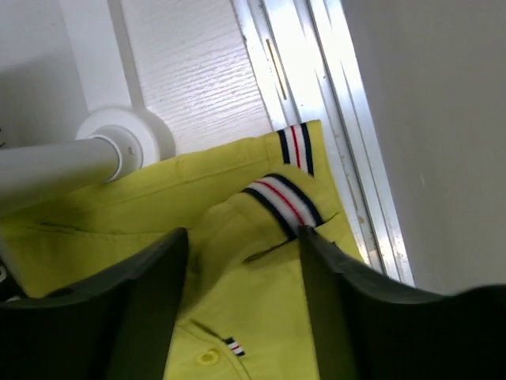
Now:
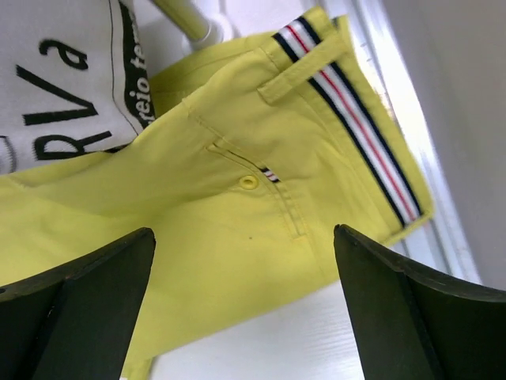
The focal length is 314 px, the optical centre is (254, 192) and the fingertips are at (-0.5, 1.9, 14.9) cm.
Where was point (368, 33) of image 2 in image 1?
[349, 142]
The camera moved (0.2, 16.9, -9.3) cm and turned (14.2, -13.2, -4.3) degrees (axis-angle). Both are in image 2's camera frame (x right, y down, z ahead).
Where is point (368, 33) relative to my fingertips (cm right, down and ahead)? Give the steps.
Same point in image 1: (349, 142)
Lens distortion: small
With the camera's turn undone = (349, 142) rotated by (-14.2, 13.2, 4.3) degrees = (436, 230)
Parallax in y = 230 - 33 = 197 px
Pixels from centre = 230 - 192 = 38 px
Depth = (focal length × move down - pixels from centre × move ahead) / parallax = (314 × 16.9 - 38 × (-9.3)) / 197 = (5306.6 - (-353.4)) / 197 = 5660 / 197 = 28.7 cm
Right of the camera ≈ 10.5 cm
Down from the camera ≈ -14.7 cm
From the fingertips = (right, down, depth) - fingertips = (10.5, -14.7, 28.7) - (-0.5, 1.9, 14.9) = (11.0, -16.6, 13.8) cm
Between the fingers? no
